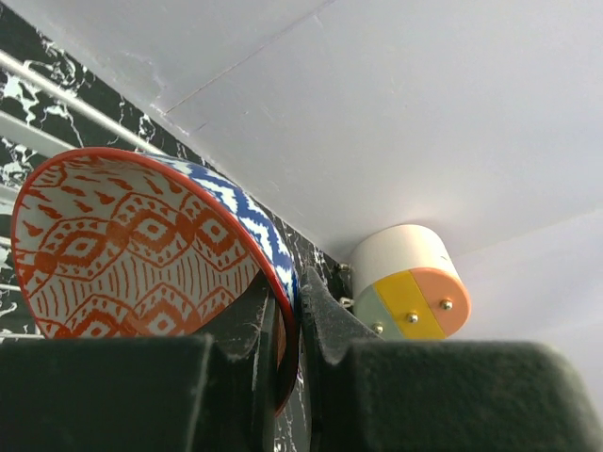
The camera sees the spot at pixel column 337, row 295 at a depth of 83.5 cm.
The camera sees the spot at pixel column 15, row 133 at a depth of 29.2 cm.
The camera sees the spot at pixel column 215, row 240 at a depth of 15.0 cm.
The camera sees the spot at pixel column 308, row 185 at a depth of 66.7 cm.
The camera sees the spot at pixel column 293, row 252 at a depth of 70.6 cm.
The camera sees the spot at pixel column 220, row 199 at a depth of 10.7 cm.
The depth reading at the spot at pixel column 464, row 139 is 63.8 cm.
